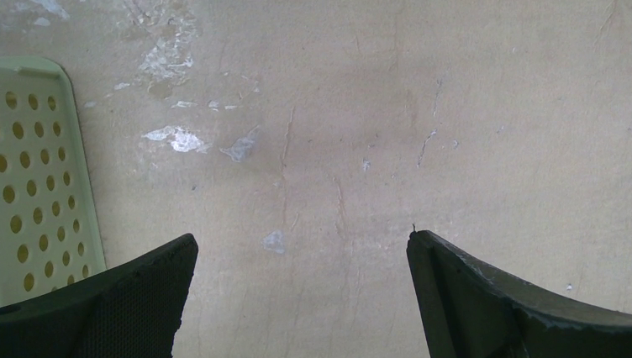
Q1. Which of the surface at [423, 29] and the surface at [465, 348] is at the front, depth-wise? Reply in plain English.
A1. Of the surface at [465, 348] and the surface at [423, 29], the one nearer the lens is the surface at [465, 348].

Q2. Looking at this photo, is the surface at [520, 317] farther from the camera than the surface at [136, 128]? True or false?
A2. false

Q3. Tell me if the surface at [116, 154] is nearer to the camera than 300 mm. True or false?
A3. true

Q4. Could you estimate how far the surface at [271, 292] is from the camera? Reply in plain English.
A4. The depth at the surface at [271, 292] is 264 mm.

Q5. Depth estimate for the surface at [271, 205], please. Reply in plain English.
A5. The depth of the surface at [271, 205] is 254 mm.

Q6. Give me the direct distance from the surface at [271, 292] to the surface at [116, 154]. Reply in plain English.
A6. The real-world distance between the surface at [271, 292] and the surface at [116, 154] is approximately 141 mm.

